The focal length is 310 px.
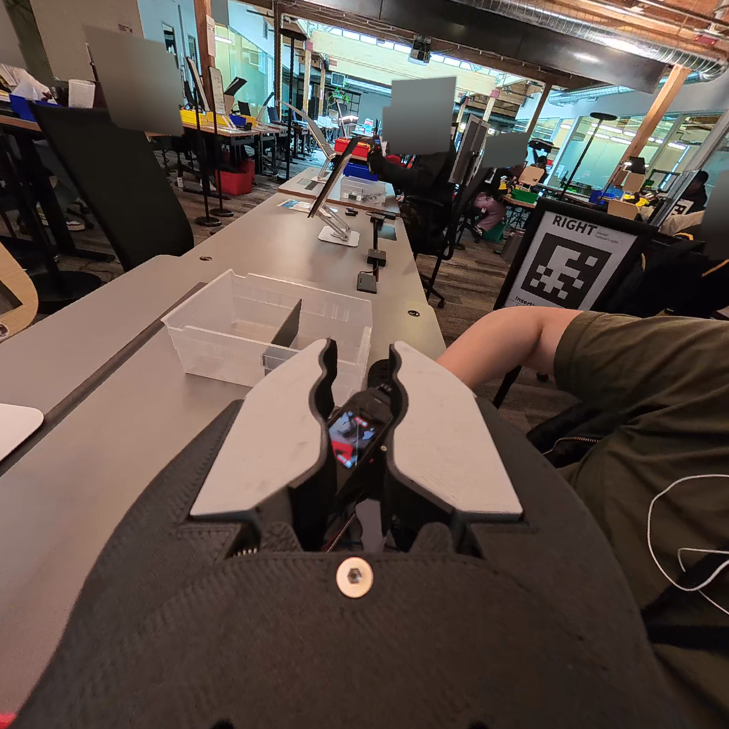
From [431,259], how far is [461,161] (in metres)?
1.772

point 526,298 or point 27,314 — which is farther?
point 526,298

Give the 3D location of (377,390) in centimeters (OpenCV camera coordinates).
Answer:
(1.2, 2.3, 27.7)

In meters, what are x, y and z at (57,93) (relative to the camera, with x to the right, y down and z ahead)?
(-1.618, -1.425, 1.612)

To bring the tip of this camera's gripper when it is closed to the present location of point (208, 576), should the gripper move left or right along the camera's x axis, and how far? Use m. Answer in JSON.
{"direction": "left", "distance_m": 0.025}

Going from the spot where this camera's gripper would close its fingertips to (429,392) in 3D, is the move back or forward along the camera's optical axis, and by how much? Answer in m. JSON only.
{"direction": "back", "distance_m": 0.048}

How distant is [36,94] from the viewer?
1606 mm

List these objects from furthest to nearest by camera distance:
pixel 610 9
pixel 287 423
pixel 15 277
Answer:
pixel 610 9, pixel 15 277, pixel 287 423

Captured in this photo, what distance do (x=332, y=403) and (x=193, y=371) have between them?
0.457 meters

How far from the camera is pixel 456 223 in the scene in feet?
6.588

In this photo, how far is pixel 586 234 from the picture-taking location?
69.5 cm

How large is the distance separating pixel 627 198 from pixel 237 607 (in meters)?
5.793

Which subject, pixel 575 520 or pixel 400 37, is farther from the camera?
pixel 400 37

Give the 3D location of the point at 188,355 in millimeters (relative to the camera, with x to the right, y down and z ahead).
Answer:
(-268, -14, 464)

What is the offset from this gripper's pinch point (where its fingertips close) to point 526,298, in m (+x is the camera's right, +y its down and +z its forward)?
(0.449, -0.175, 0.705)

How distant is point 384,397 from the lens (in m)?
0.271

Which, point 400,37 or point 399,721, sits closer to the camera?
point 399,721

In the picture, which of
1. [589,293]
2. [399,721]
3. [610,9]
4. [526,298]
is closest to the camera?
[399,721]

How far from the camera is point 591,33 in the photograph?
4.176 metres

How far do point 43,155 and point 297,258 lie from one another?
237.9 centimetres

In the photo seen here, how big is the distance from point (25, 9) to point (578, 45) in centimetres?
809.8

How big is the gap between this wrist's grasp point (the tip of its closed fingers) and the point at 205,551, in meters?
0.102

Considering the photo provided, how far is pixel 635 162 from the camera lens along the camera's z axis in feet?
13.789

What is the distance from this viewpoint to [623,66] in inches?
181.64

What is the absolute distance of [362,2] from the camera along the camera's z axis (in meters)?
4.379

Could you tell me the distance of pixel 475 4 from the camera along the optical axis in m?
4.151

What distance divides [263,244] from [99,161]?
0.459 metres
